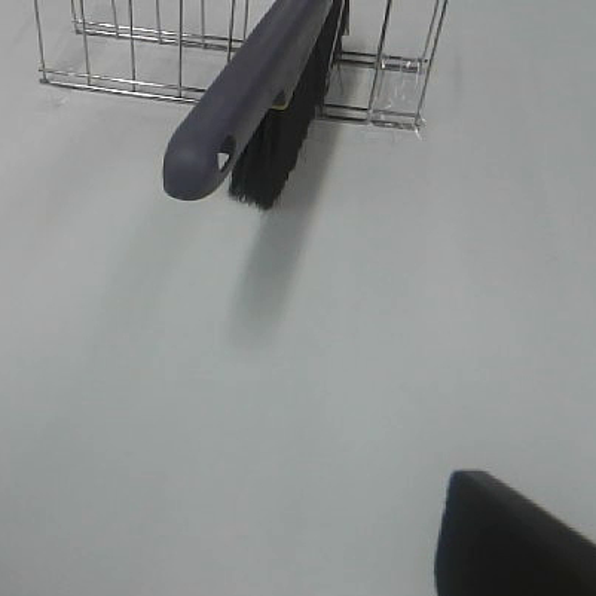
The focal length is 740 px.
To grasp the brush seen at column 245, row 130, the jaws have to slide right.
